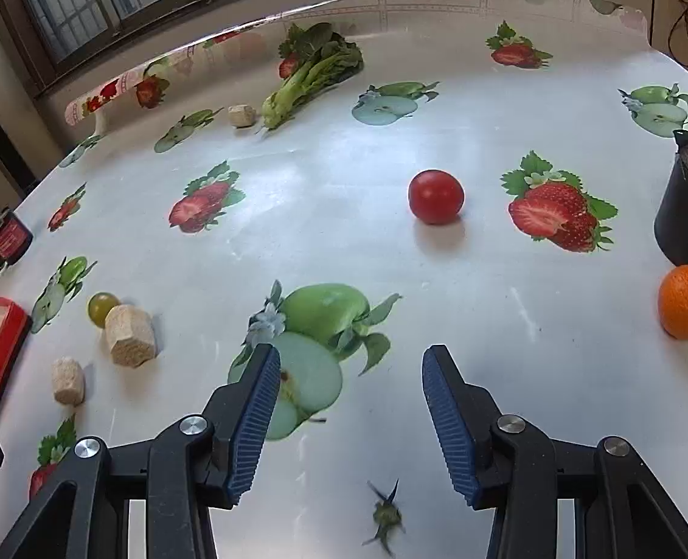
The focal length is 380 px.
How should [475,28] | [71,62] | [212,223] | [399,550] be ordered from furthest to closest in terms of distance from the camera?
[71,62]
[475,28]
[212,223]
[399,550]

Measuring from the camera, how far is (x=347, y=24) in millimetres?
373

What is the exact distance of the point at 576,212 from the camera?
0.634 feet

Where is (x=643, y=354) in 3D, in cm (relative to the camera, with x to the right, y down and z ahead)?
(14.2, 3.8, 13.3)

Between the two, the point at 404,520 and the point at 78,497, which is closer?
the point at 78,497

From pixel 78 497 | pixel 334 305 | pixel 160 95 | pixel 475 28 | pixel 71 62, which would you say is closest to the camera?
pixel 78 497

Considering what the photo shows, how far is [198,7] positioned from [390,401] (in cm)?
141.2

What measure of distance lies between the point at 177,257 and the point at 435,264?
180 mm

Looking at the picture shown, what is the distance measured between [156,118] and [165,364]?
0.438 meters

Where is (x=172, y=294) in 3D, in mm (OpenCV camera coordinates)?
(-115, 11, 232)

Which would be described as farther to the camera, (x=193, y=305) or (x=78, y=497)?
(x=193, y=305)

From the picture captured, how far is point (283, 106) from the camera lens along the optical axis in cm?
33.6

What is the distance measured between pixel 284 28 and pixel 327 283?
1.240 feet

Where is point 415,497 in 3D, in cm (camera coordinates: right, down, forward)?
(2.8, 8.8, 13.0)

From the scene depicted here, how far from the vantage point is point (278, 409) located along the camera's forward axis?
6.64 inches

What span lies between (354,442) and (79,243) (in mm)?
340

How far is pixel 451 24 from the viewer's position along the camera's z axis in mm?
356

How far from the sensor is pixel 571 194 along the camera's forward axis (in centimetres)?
20.3

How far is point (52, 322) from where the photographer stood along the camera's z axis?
252 millimetres

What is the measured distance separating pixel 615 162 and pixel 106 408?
38.0 centimetres

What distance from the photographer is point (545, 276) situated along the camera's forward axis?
175 millimetres

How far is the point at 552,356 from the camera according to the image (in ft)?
0.490

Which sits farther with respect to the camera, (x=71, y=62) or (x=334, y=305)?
(x=71, y=62)
